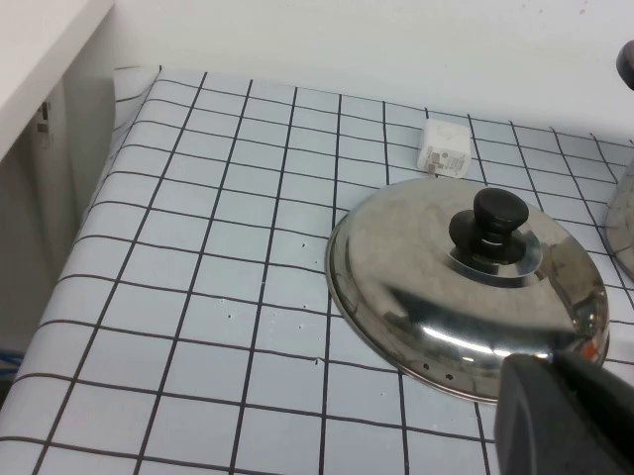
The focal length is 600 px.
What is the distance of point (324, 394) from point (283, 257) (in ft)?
0.392

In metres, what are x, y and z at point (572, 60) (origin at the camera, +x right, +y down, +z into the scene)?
(0.278, -0.199, 0.648)

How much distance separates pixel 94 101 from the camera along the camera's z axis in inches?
27.29

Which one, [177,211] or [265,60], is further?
[265,60]

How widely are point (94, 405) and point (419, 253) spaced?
219mm

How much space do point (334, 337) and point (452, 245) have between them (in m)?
0.101

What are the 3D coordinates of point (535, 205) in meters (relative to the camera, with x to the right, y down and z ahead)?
(0.204, -0.037, 0.553)

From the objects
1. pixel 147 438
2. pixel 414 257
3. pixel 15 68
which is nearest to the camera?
pixel 147 438

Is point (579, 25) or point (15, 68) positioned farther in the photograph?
point (579, 25)

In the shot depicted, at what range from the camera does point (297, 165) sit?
0.536 m

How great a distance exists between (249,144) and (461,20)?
0.266 m

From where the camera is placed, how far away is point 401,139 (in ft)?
1.993

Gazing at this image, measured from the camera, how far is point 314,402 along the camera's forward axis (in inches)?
13.68

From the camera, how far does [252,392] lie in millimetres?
345

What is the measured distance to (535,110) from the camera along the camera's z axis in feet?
2.246

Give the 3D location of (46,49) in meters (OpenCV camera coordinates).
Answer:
(-0.227, -0.167, 0.513)

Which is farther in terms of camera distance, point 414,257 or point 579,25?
point 579,25

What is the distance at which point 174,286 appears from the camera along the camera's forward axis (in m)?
0.399

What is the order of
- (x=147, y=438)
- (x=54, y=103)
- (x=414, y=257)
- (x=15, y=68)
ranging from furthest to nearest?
(x=54, y=103)
(x=15, y=68)
(x=414, y=257)
(x=147, y=438)

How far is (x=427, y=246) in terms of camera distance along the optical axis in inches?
15.97

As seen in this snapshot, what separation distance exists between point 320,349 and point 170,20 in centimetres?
42.5

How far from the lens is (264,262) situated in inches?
16.94

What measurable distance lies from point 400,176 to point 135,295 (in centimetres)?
27.3
